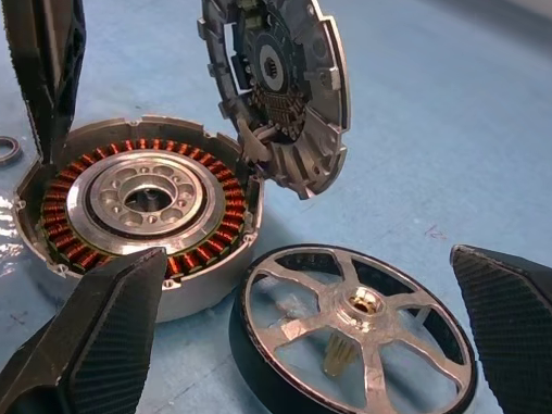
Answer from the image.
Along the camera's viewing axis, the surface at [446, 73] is 0.384 m out.
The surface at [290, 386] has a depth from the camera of 0.121 m.
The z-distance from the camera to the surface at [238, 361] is 0.138 m.
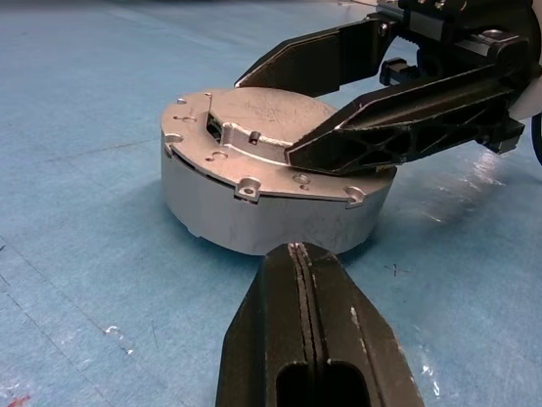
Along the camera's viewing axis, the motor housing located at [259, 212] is 0.120 m out.
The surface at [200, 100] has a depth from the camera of 0.154 m.
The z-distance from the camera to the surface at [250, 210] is 0.121 m.
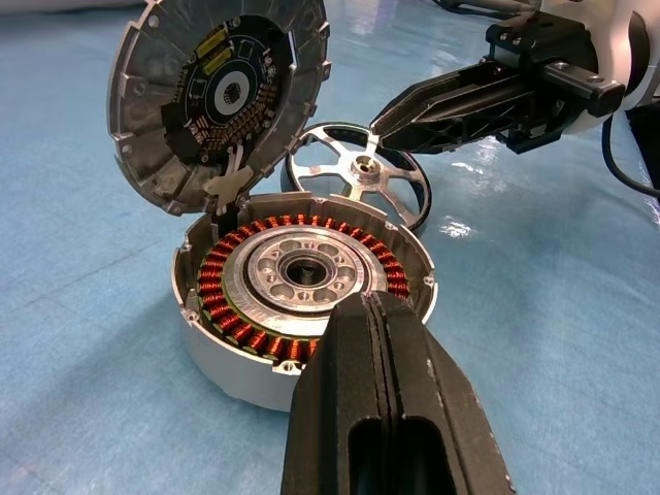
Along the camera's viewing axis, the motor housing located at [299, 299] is 0.140 m out.
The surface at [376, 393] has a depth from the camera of 0.065 m.
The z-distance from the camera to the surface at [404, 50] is 0.569 m.
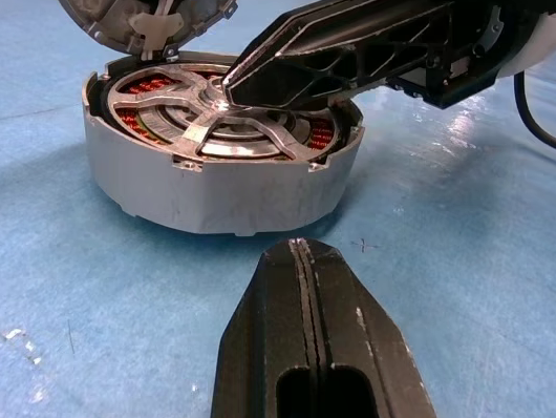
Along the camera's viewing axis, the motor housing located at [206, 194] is 0.110 m out.
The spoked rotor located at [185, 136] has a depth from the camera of 0.121 m.
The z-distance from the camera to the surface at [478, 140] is 0.246 m.
